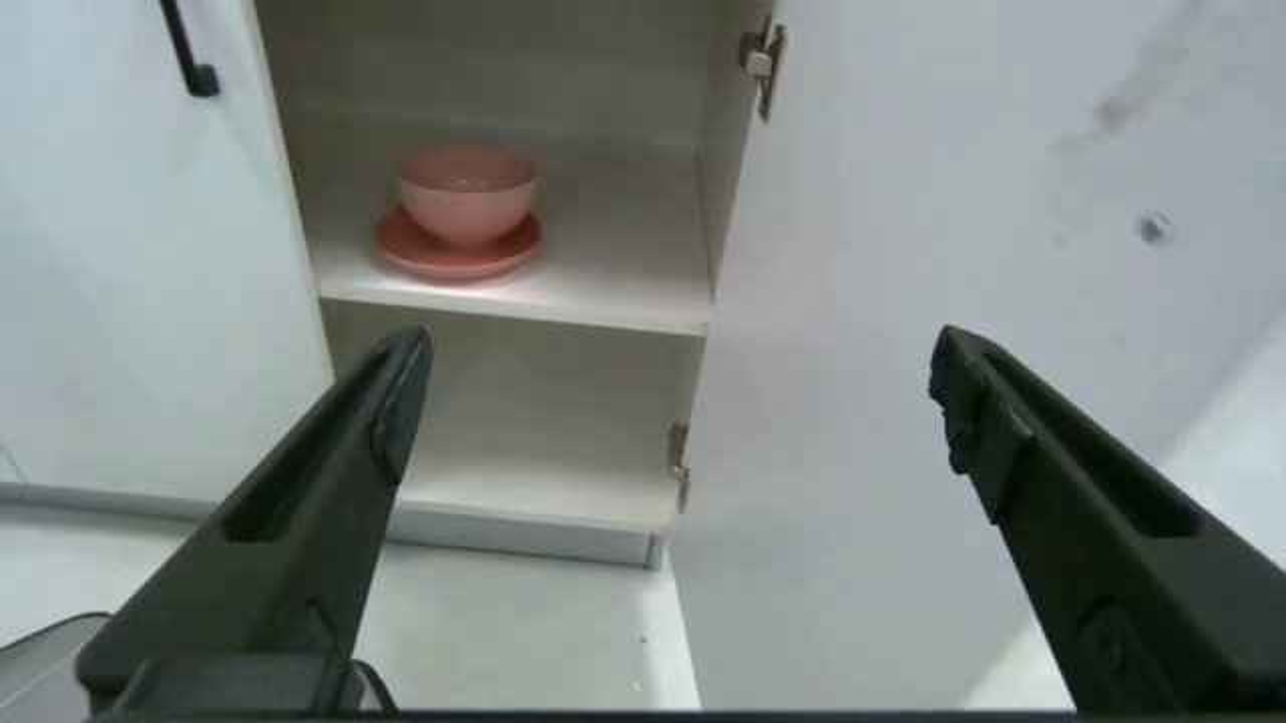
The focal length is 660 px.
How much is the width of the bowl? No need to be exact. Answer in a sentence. The real-world width of the bowl is close to 13 cm.
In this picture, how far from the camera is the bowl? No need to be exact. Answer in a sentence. The distance between the camera and the bowl comes out to 63 cm.
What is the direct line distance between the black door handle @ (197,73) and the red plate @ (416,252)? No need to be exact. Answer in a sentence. The distance separating the black door handle @ (197,73) and the red plate @ (416,252) is roughly 23 cm.
